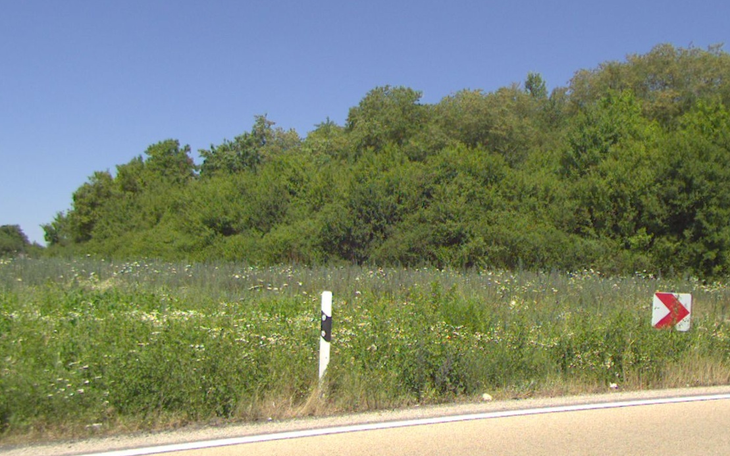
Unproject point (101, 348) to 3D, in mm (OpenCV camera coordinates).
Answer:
(-2678, 1185, 6618)

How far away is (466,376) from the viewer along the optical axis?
7158 millimetres

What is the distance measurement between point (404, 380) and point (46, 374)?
348 centimetres

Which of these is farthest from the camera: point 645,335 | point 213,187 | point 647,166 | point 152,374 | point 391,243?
point 213,187

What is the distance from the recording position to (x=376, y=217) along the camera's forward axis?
46.7 meters

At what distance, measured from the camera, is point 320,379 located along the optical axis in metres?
6.49

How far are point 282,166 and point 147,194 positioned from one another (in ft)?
53.8

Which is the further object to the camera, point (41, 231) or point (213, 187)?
point (41, 231)

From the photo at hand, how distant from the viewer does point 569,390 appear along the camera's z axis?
7.11 meters

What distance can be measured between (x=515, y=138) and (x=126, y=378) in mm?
66255

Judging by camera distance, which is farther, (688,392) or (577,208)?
(577,208)

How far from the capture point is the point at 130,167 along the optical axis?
2940 inches

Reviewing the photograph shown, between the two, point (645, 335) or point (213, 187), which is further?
point (213, 187)

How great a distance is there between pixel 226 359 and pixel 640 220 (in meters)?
39.0

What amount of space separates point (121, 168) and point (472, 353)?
71.1 meters

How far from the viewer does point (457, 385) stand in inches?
276

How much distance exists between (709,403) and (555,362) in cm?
216

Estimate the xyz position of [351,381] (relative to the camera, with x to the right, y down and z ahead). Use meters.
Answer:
(-0.14, 1.50, 6.48)

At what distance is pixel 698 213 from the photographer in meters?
37.4

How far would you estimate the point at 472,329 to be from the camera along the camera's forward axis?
29.3 ft

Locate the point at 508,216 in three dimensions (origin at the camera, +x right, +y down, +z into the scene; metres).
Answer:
(9.72, -0.72, 43.73)

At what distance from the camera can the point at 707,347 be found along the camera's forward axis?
28.8 ft

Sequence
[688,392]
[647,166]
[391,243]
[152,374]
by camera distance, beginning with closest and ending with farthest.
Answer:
[152,374]
[688,392]
[647,166]
[391,243]
